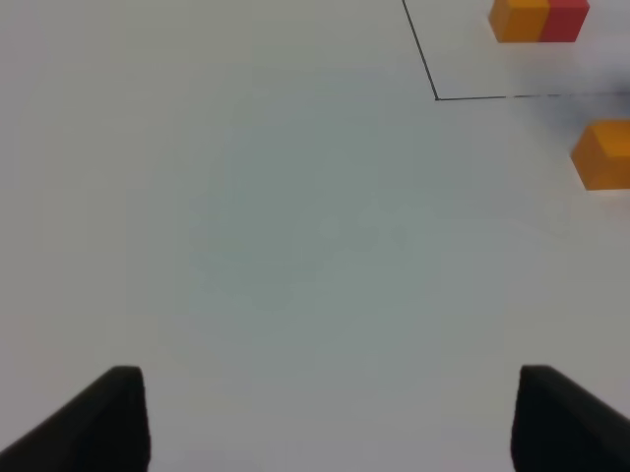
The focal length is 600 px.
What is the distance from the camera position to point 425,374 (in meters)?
0.362

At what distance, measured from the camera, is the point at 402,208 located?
1.450 ft

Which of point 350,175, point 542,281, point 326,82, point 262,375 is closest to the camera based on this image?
point 262,375

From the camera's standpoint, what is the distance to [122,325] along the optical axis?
37.7 centimetres

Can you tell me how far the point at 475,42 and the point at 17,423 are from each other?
488mm

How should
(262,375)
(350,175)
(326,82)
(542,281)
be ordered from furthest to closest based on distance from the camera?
(326,82) > (350,175) > (542,281) > (262,375)

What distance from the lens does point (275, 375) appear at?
1.180 ft

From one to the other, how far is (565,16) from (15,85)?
1.620 ft

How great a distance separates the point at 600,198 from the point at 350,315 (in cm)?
21.6

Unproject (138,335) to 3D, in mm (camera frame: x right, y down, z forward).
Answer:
(-109, 64, 374)

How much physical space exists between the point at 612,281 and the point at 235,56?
0.363m

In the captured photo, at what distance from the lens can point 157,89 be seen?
1.699 feet

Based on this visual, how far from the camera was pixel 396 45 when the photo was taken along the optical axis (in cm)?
56.4

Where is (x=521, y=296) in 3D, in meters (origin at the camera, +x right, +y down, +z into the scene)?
(0.137, 0.042, 0.398)

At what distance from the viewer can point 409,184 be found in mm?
457

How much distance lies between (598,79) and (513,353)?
0.300 meters

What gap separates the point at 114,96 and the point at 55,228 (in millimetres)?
143

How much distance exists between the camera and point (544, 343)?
37.7 cm

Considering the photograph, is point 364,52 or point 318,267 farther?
point 364,52

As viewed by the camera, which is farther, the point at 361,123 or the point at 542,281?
the point at 361,123

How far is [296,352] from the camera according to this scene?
36.9 cm

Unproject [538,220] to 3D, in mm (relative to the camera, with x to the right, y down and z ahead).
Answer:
(163, -9, 437)
